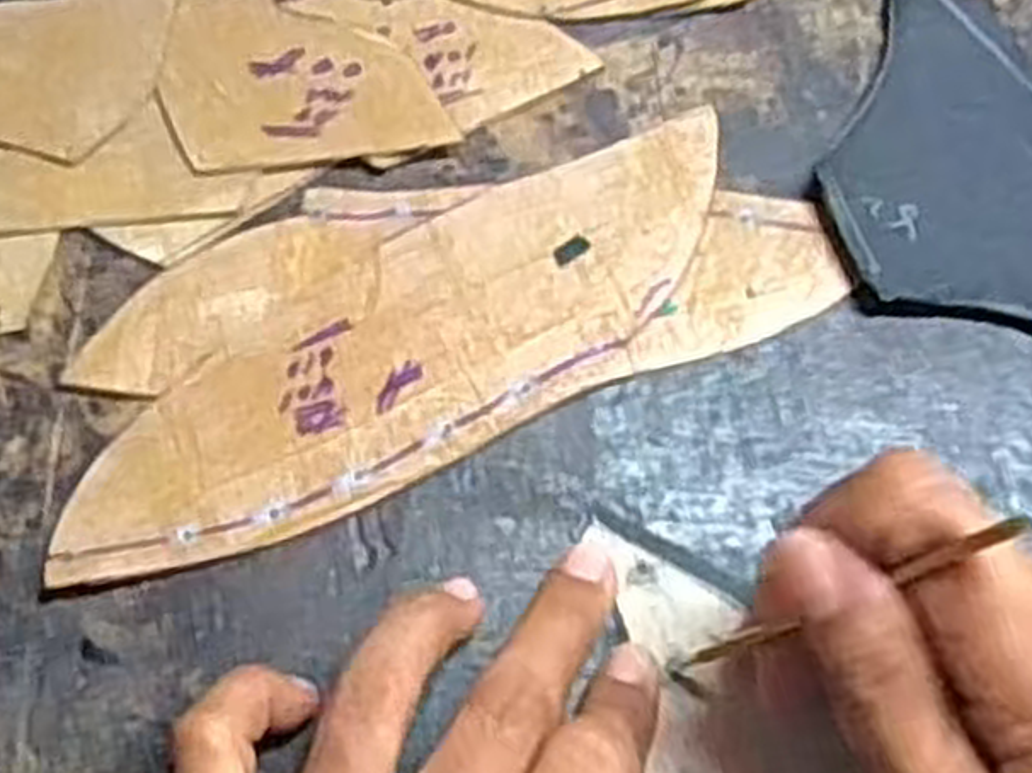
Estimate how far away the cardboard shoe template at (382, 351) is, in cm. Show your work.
Edge pixels: (52, 536), (713, 201)
Physical span: about 19.6 cm
Span in pixels = sqrt((713 - 52)^2 + (536 - 201)^2) = 741 px
Focal length: about 1340 px
Distance = focal length * physical span / span in pixels = 1340 * 19.6 / 741 = 35.4 cm
